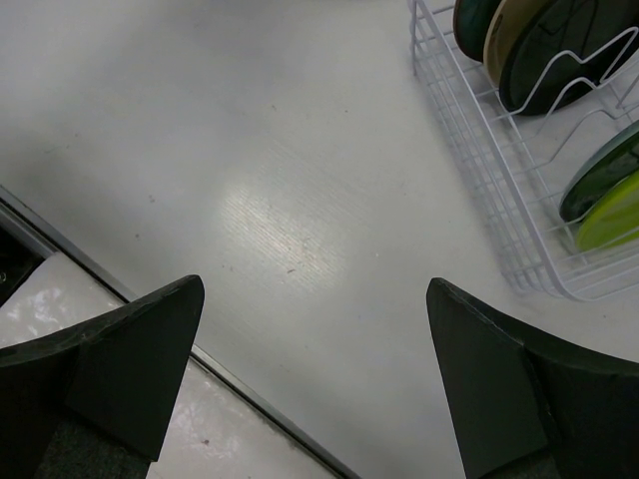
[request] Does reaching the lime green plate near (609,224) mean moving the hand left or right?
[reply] right
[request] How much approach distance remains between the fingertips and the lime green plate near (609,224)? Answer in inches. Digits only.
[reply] 4.8
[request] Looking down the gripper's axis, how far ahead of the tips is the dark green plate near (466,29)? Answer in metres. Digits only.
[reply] 0.275
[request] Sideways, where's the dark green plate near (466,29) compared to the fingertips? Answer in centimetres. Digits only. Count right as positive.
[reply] +12.4
